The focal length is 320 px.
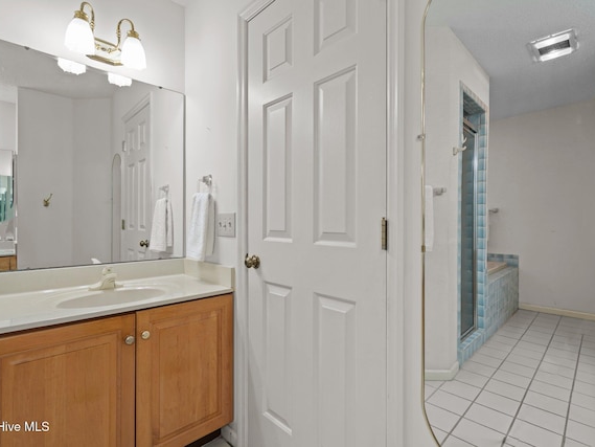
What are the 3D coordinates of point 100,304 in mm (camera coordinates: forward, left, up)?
(1518, 947, -387)

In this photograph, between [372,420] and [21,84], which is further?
[21,84]

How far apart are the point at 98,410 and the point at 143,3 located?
215 cm

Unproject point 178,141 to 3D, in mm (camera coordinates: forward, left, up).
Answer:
(2014, 757, 517)

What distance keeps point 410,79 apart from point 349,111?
0.21 m

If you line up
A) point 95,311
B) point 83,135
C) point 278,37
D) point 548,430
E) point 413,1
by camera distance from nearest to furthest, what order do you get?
1. point 548,430
2. point 413,1
3. point 95,311
4. point 278,37
5. point 83,135

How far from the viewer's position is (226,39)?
1677 millimetres

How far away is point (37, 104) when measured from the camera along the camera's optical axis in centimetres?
154

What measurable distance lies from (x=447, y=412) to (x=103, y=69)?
7.16 feet

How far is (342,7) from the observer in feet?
3.68

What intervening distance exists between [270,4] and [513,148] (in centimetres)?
119

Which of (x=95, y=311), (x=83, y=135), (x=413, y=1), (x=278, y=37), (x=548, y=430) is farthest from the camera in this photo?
(x=83, y=135)

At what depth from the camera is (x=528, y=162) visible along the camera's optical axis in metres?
0.81

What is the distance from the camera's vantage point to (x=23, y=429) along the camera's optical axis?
104 centimetres

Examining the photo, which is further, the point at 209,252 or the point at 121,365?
the point at 209,252

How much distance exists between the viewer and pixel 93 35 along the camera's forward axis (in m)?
1.68

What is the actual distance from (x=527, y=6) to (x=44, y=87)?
1.97 m

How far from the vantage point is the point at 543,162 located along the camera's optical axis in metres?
0.78

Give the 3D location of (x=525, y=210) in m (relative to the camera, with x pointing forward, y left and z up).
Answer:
(0.82, -0.57, 0.03)

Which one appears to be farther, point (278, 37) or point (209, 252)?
point (209, 252)

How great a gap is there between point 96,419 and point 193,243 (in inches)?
34.2

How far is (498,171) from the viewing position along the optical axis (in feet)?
2.79

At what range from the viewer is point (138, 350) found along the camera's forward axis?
1.30 meters
